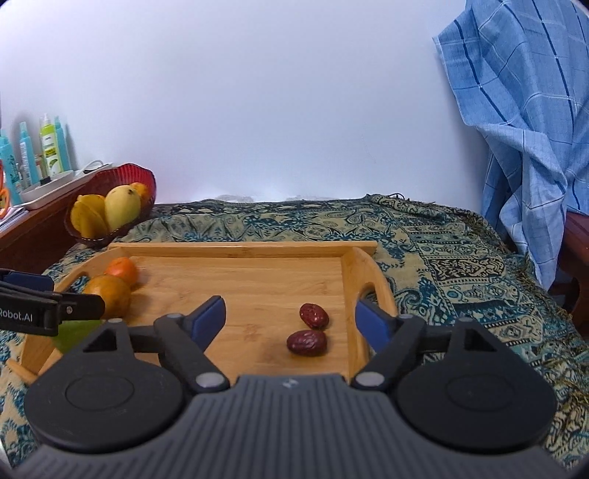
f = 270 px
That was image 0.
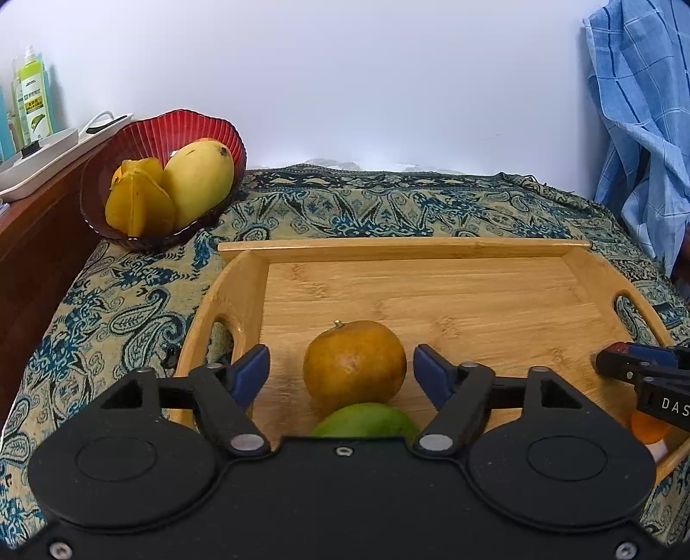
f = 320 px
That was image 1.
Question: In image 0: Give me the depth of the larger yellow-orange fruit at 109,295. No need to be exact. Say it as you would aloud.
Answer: Twenty-two centimetres.

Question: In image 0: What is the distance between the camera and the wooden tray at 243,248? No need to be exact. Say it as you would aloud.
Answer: Thirty-four centimetres.

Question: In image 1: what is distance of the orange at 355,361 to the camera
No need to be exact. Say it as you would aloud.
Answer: Fifteen centimetres.

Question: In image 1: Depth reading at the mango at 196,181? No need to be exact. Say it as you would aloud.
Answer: Thirty centimetres.

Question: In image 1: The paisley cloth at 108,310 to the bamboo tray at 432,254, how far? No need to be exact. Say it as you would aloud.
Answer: Thirty-one centimetres.

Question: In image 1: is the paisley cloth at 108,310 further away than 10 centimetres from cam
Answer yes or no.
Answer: Yes.

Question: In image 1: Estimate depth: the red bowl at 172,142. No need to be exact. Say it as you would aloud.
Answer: Thirty-nine centimetres.

